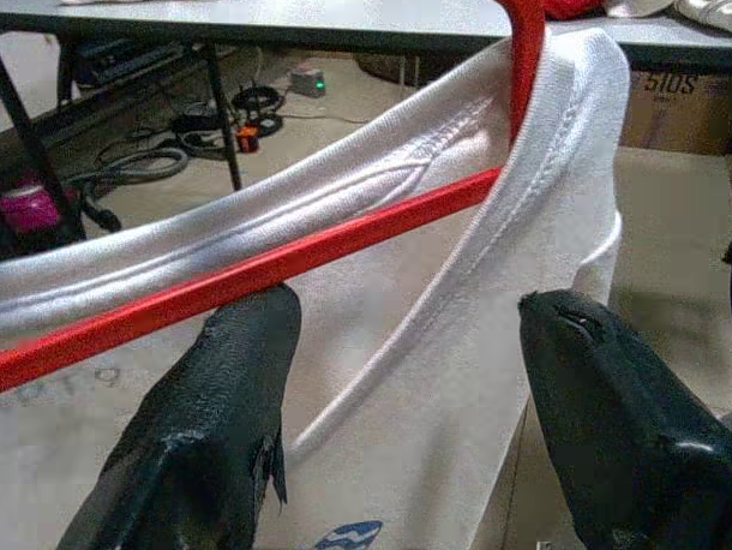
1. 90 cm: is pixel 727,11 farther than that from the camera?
No
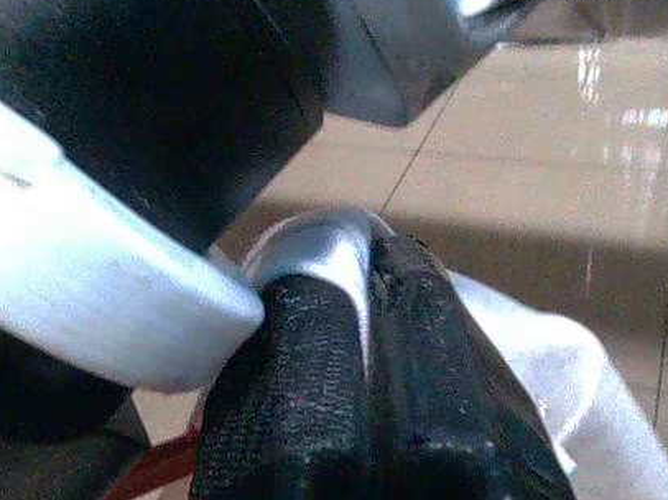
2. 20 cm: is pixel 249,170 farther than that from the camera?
No
